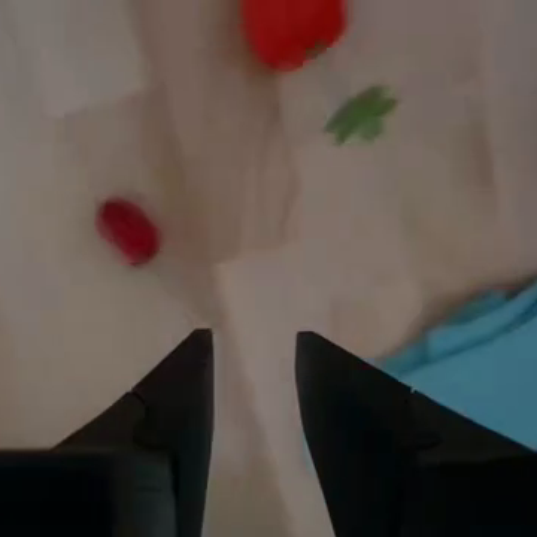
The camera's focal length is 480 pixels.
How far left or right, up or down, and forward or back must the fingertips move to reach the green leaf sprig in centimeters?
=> 5.5 right, 4.8 up, 12.5 forward
